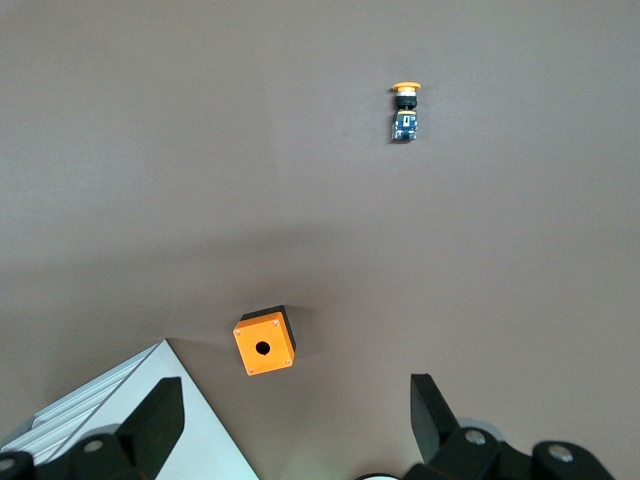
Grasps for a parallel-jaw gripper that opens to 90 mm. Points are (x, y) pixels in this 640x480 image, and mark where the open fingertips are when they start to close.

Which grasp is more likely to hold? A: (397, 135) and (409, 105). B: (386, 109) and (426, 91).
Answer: B

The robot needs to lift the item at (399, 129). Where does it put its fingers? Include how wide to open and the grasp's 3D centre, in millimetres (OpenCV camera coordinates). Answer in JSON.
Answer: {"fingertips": [[387, 113], [420, 114]], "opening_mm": 48, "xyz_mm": [118, -185, 558]}

